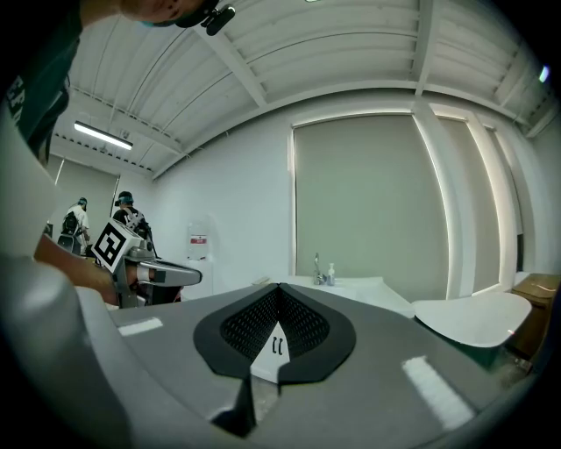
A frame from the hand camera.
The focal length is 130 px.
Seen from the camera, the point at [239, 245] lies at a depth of 135.8 centimeters.
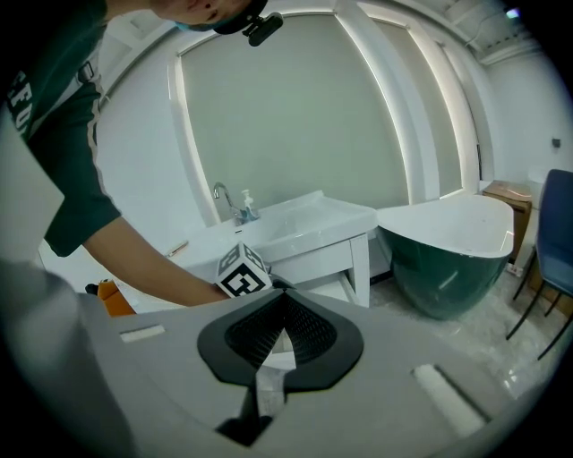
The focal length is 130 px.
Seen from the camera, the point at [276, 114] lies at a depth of 75.4 centimeters.
